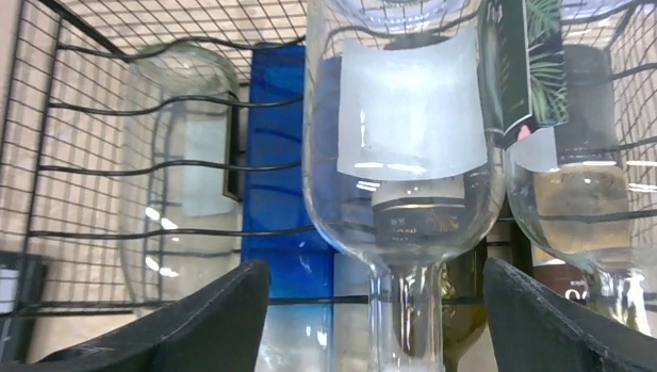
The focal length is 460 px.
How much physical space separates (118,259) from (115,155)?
0.312 ft

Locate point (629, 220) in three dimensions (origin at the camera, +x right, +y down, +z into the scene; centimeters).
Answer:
(11.8, 1.3, 16.9)

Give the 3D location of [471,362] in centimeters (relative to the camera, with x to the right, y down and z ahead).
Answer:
(10.5, 13.0, 32.4)

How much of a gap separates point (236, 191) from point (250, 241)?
0.046 meters

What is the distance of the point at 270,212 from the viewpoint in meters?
0.314

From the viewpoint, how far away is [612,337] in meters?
0.076

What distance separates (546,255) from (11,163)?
18.62 inches

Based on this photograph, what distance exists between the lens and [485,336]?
1.070 feet

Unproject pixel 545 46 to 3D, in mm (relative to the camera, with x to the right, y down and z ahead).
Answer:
(87, -56, 179)

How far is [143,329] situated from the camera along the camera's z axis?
8.4cm

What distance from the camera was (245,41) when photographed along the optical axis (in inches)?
17.26

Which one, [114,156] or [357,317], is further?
[114,156]

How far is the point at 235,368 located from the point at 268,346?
0.270 metres

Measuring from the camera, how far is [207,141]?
1.169 ft

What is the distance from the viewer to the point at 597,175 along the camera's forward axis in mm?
172

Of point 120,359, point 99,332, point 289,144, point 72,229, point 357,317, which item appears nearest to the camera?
point 120,359

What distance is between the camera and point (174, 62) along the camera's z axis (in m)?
0.364

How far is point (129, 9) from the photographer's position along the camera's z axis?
0.479 m

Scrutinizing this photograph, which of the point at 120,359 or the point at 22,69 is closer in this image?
the point at 120,359

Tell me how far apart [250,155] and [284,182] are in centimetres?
3.2

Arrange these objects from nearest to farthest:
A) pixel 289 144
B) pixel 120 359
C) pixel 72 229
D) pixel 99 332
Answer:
1. pixel 120 359
2. pixel 289 144
3. pixel 99 332
4. pixel 72 229

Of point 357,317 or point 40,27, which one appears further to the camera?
point 40,27

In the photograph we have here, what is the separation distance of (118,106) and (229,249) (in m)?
0.183
